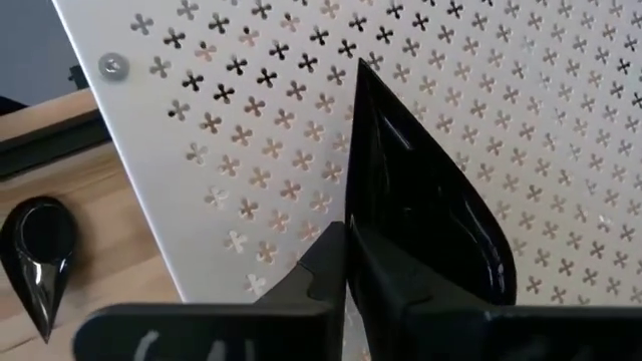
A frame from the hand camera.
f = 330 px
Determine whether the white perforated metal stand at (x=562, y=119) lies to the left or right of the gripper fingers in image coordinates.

Right.

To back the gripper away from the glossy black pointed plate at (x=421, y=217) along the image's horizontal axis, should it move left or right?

Left.

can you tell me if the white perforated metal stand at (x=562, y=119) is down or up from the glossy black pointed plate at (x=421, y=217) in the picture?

Up.

